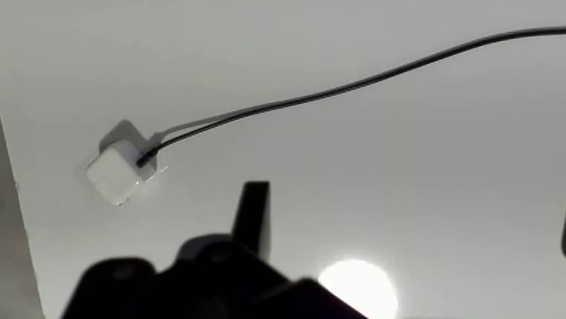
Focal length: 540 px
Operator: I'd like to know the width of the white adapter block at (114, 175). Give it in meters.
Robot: 0.052
